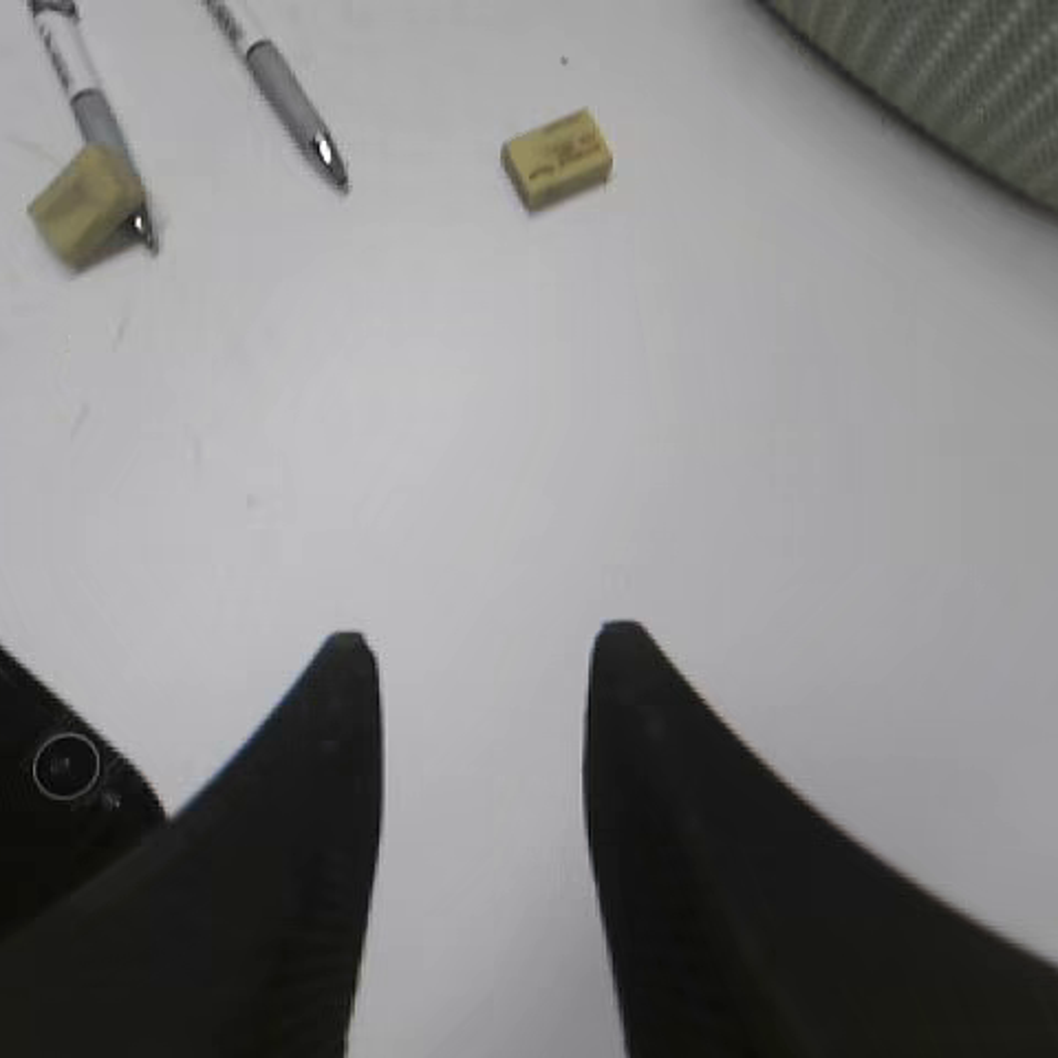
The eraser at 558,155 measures 2.4 centimeters across.
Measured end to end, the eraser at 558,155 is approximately 3.4 centimeters.
